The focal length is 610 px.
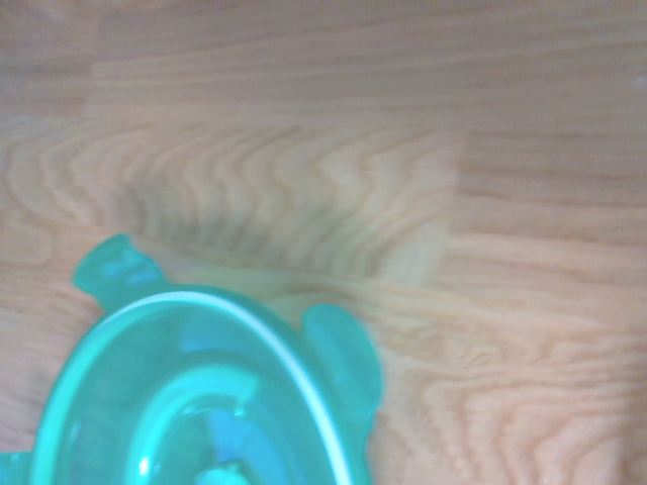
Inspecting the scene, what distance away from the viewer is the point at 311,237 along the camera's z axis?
187 mm

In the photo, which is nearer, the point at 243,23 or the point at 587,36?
the point at 587,36

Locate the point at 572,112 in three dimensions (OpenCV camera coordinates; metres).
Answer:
(0.060, -0.030, 0.150)

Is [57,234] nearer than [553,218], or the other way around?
[553,218]

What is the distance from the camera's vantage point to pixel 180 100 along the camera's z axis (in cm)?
22.1

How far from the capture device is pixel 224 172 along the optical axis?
0.681 feet

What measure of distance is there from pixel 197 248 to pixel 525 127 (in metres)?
0.114

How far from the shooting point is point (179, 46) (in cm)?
22.3

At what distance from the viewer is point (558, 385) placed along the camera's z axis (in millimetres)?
146

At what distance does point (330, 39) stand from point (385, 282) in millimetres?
77

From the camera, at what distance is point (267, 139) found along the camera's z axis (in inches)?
7.83

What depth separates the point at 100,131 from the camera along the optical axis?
24.3cm

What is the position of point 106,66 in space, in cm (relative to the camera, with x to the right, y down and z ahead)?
(-8.6, -6.8, 24.4)

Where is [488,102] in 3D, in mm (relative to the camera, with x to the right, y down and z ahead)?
(43, -35, 161)

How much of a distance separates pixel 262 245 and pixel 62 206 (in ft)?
0.342

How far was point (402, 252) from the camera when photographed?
170 millimetres

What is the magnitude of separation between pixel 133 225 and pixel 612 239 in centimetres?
16.2

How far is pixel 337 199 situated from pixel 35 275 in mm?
147

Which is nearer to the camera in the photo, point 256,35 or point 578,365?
point 578,365

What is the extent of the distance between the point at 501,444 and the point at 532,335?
2.8 centimetres

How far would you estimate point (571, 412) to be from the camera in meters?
0.144
